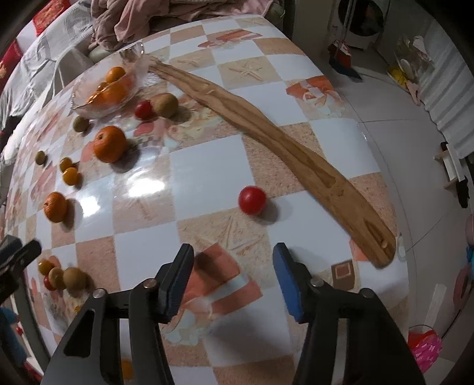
In the image, which direction should the brownish-orange fruit at (109, 143) be nudged to increase its distance from the long wooden paddle, left or right?
A: left B: right
A
For a narrow frame that holds only half the photo, left or right, which half should go in so the brownish-orange fruit at (109, 143) is included?
A: right B: left
B
For someone facing the lens head-on, which arm, left or right, would have to reach across their body to touch the long wooden paddle?
A: right B: left
A
